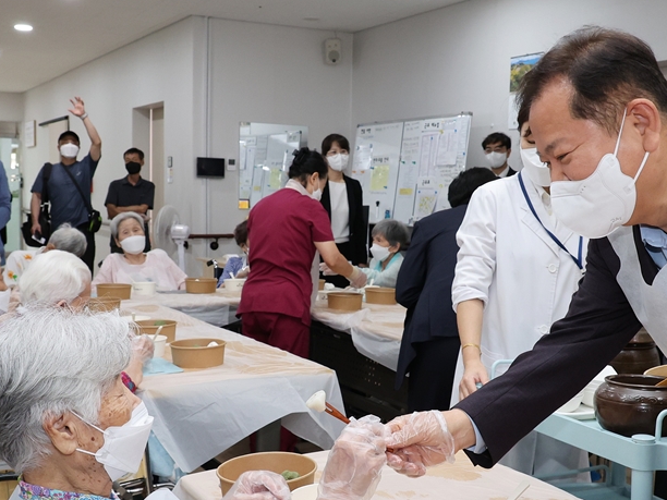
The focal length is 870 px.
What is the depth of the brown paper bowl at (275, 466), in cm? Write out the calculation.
Edge pixels: (217, 476), (316, 467)
True size ≈ 19.9 cm
Size in the image = √((316 − 217)² + (476 − 467)²) = 99 px
Distance = focal length × true size / size in the image = 870 × 19.9 / 99 = 174.9 cm
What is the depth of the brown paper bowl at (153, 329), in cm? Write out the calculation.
Edge pixels: (137, 329), (175, 331)
True size ≈ 15.5 cm
Size in the image = √((175 − 137)² + (331 − 329)²) = 38 px
Distance = focal length × true size / size in the image = 870 × 15.5 / 38 = 354.9 cm
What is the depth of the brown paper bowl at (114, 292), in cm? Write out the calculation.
Edge pixels: (96, 289), (131, 291)
True size ≈ 19.6 cm
Size in the image = √((131 − 96)² + (291 − 289)²) = 35 px
Distance = focal length × true size / size in the image = 870 × 19.6 / 35 = 487.2 cm
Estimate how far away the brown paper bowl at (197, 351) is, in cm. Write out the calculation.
Edge pixels: (171, 354), (224, 352)
True size ≈ 18.4 cm
Size in the image = √((224 − 171)² + (354 − 352)²) = 53 px
Distance = focal length × true size / size in the image = 870 × 18.4 / 53 = 302.0 cm
